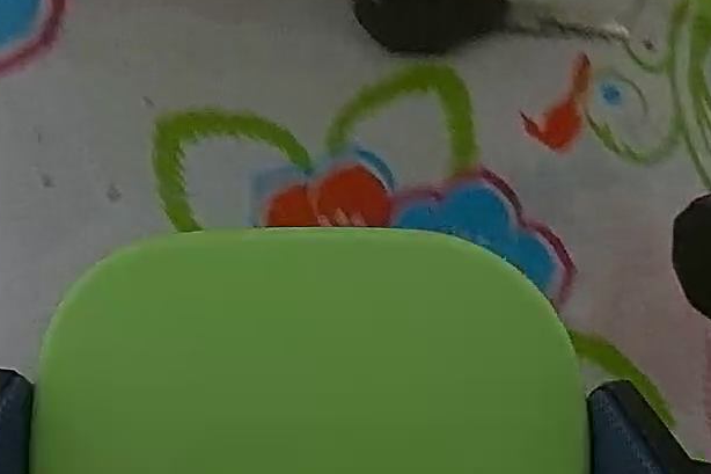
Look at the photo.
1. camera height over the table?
14.5 centimetres
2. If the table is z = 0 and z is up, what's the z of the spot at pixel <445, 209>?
0.0 centimetres
